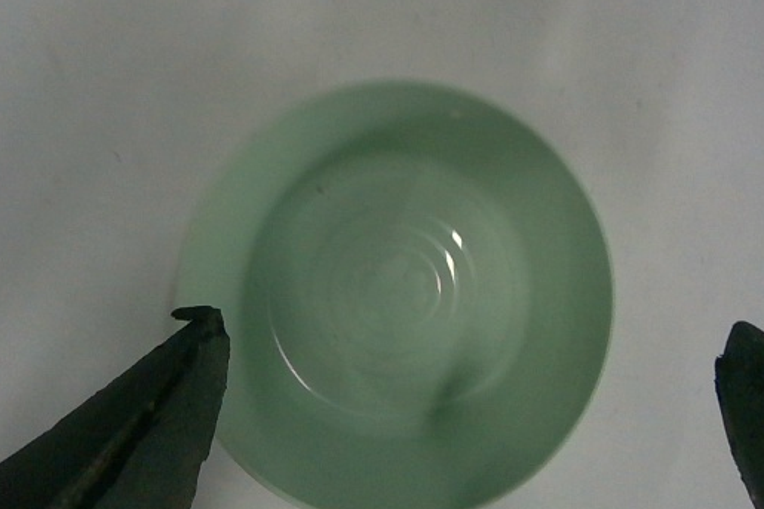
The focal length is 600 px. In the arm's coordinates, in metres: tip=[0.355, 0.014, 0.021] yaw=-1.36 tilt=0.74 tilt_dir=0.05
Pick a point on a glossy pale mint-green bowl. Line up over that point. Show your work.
Glossy pale mint-green bowl: pixel (399, 254)
Where the gripper would land: (408, 328)
Error right in the picture: about -0.003 m
Error up in the picture: about 0.024 m
Picture right, in the arm's axes = (cos(yaw), sin(yaw)) = (cos(-1.36), sin(-1.36)) = (0.209, -0.978)
Picture up, in the arm's axes = (-sin(yaw), cos(yaw)) = (0.978, 0.209)
Move = error right * picture right + error up * picture up = -0.003 * (0.209, -0.978) + 0.024 * (0.978, 0.209) = (0.023, 0.008) m
Target = tip + move = (0.355, 0.014) + (0.023, 0.008) = (0.378, 0.022) m
Distance to move = sqrt(0.023^2 + 0.008^2) = 0.024 m
Already lined up (within 0.02 m)? 0.024 >= 0.02, so no
